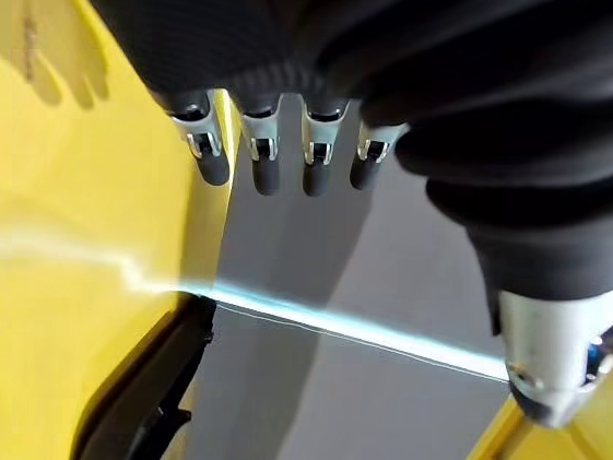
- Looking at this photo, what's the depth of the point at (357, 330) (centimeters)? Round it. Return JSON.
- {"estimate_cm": 90}
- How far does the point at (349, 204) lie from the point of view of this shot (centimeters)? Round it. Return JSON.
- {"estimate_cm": 80}
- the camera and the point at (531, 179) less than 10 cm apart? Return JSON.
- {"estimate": true}
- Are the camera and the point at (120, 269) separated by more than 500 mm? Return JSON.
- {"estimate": false}
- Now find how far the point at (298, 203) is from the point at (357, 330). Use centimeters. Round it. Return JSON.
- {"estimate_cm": 38}
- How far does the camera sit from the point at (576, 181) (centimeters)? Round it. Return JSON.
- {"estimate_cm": 7}
